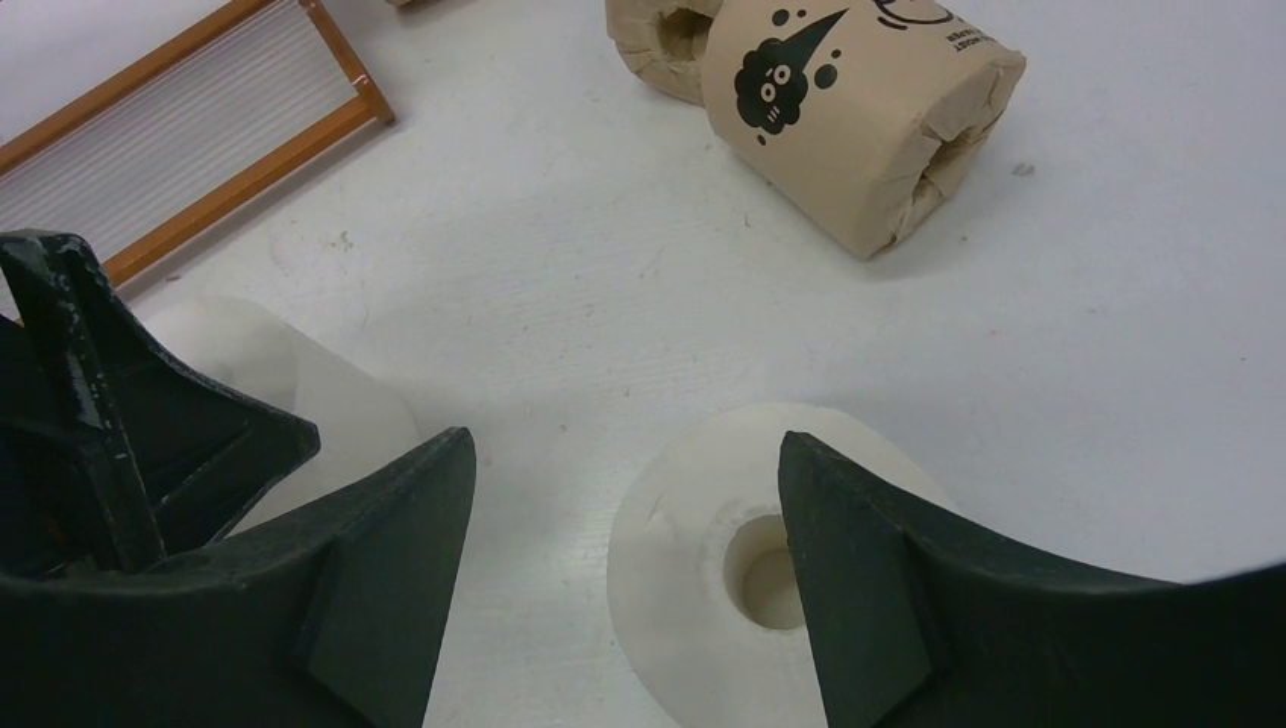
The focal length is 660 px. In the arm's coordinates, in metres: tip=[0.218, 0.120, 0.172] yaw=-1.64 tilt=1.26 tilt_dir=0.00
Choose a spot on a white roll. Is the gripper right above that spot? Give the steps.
White roll: at (702, 592)
Going straight down, the gripper lands at: (673, 500)
Offset right in the picture ≈ 0.009 m
Offset up in the picture ≈ -0.028 m
Picture right, in the arm's axes = (cos(yaw), sin(yaw)) = (cos(-1.64), sin(-1.64)) = (-0.069, -0.998)
Picture up, in the arm's axes = (-sin(yaw), cos(yaw)) = (0.998, -0.069)
Move = offset right · picture right + offset up · picture up = 0.009 · (-0.069, -0.998) + (-0.028) · (0.998, -0.069) = (-0.029, -0.007) m
New position = tip + move = (0.218, 0.120) + (-0.029, -0.007) = (0.189, 0.113) m
Distance to move = √((-0.029)² + (-0.007)²) = 0.030 m
Lined up (within 0.02 m)? 0.030 ≥ 0.02, so no
